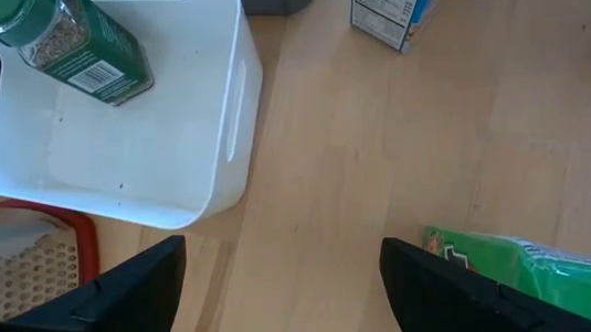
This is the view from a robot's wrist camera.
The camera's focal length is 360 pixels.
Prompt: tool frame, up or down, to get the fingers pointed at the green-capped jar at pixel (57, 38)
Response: Up

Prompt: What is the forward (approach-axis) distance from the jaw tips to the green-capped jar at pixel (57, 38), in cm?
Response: About 12 centimeters

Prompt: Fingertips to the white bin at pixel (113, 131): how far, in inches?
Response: About 9 inches

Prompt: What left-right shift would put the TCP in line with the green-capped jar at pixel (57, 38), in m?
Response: 0.12 meters to the left

